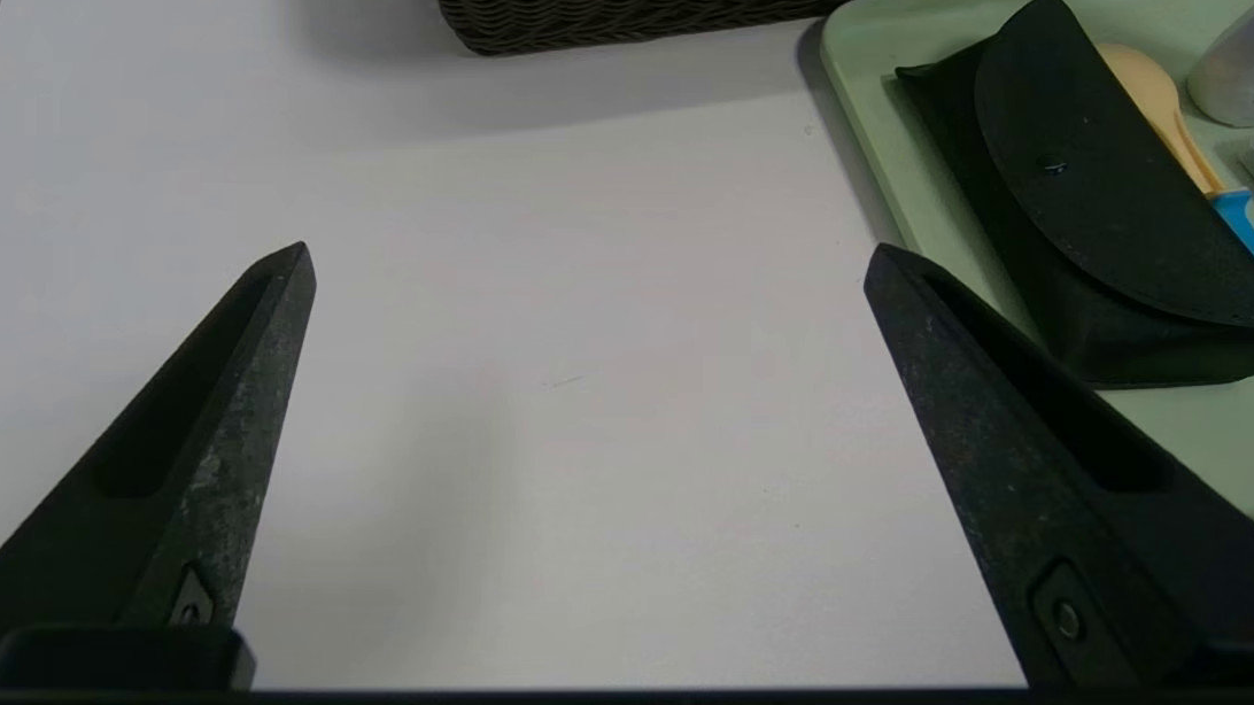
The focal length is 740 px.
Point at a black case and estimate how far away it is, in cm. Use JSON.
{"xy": [1135, 272], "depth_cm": 26.1}
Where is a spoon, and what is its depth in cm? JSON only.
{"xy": [1145, 80], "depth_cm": 31.9}
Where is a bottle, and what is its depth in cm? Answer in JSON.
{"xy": [1227, 77], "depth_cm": 31.0}
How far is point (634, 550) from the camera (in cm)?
25.8
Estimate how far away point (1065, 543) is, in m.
0.07
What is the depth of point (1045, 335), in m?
0.28
